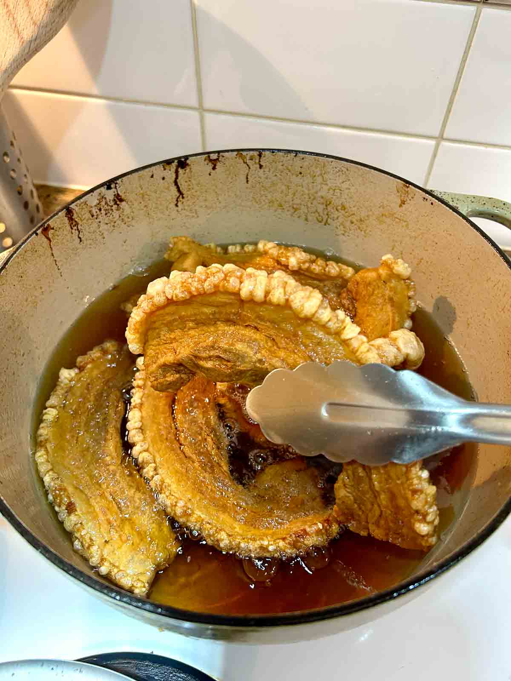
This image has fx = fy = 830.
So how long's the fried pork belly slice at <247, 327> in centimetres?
14.0 centimeters end to end.

